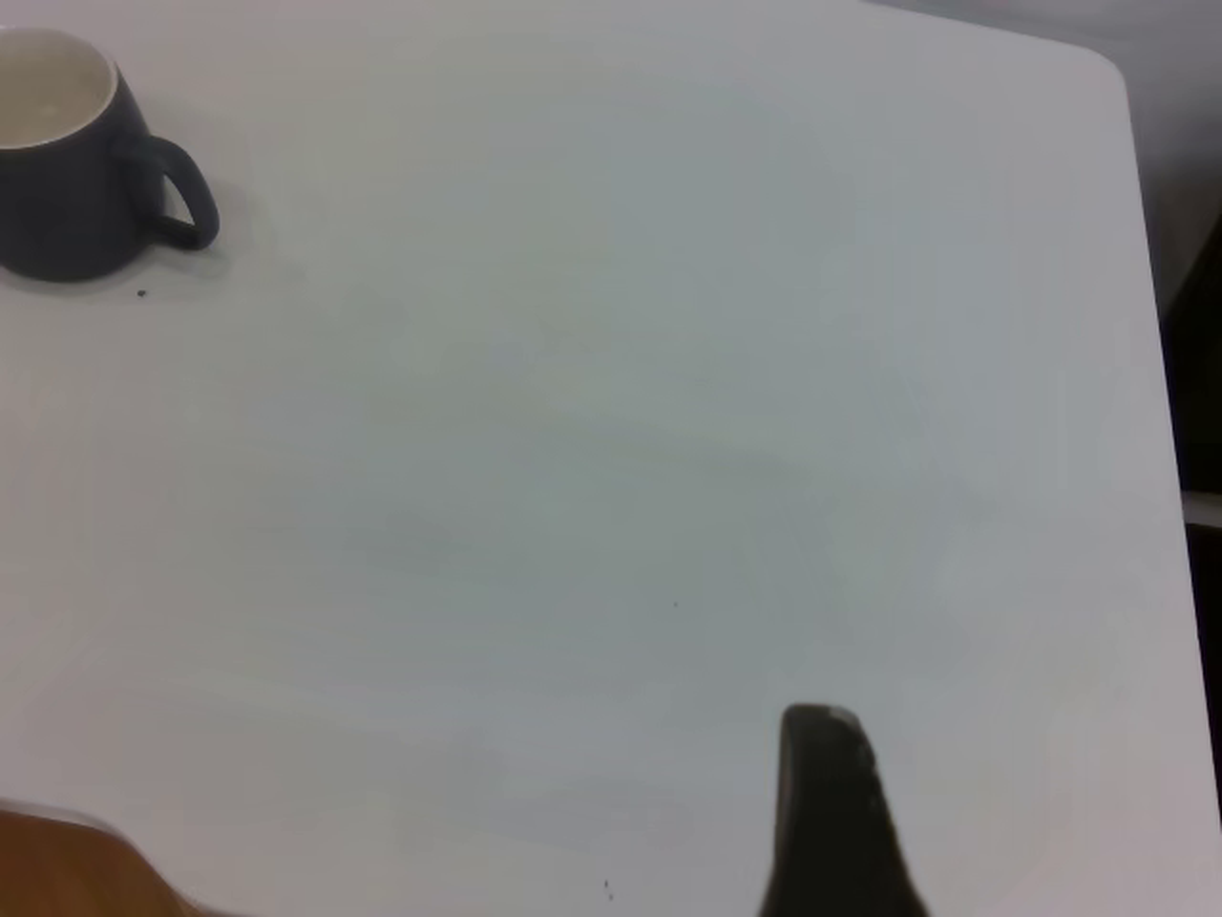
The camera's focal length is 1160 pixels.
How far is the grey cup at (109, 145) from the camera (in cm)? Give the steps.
Real size ~ 10.0 cm
Opposite edges: (109, 58), (109, 274)
Size in pixels = 274 - 58 = 216 px
Distance from the camera = focal length * real size / size in pixels = 1160 * 10.0 / 216 = 53.7 cm
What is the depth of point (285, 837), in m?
0.447
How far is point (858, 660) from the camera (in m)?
0.509
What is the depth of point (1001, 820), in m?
0.479
